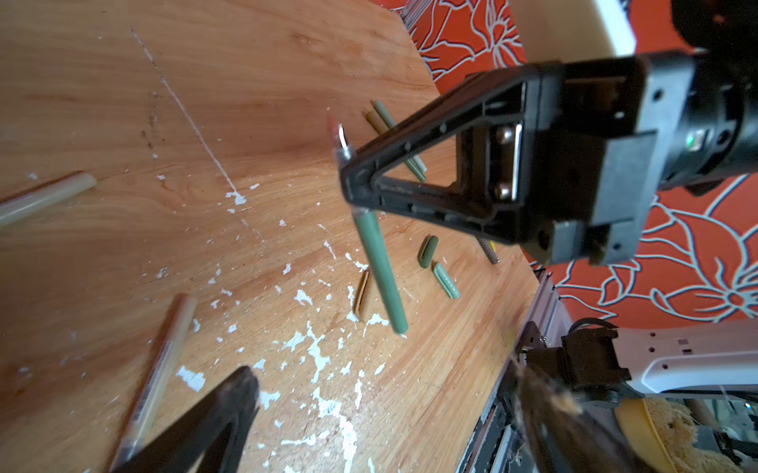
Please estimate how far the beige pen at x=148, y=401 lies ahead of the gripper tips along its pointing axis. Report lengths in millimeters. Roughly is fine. Estimated 42 mm.
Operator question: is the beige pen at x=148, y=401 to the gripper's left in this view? Yes
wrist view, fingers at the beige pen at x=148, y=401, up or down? Camera frame says down.
